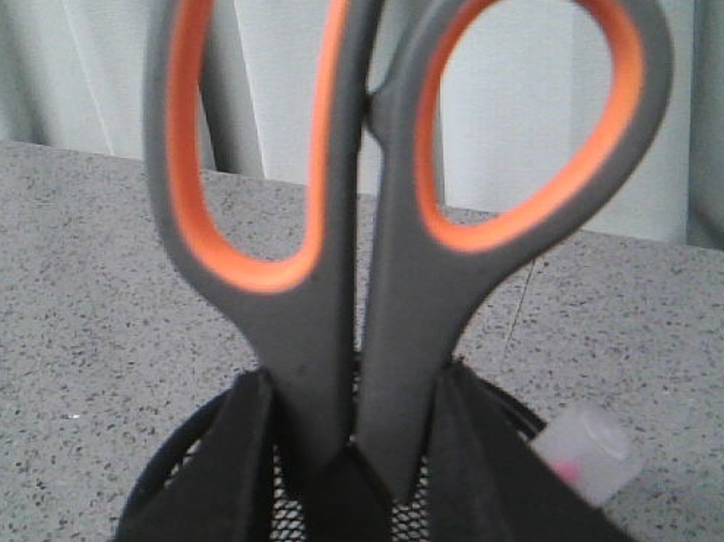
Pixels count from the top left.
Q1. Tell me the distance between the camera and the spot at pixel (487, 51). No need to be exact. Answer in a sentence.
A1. From the viewpoint of this photo, the spot at pixel (487, 51) is 36 cm away.

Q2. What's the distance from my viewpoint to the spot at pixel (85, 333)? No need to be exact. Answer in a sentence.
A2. From where the picture was taken, the spot at pixel (85, 333) is about 33 cm away.

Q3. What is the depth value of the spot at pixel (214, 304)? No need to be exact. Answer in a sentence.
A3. The picture puts the spot at pixel (214, 304) at a depth of 10 cm.

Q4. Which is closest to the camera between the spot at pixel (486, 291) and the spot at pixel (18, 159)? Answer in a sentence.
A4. Checking the spot at pixel (486, 291) against the spot at pixel (18, 159), the one with less depth is the spot at pixel (486, 291).

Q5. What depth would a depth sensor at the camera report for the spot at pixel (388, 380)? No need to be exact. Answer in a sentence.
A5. The camera sees the spot at pixel (388, 380) at a depth of 10 cm.

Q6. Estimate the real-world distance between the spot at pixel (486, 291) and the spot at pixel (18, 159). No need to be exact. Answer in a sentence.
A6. The vector from the spot at pixel (486, 291) to the spot at pixel (18, 159) has a length of 46 cm.

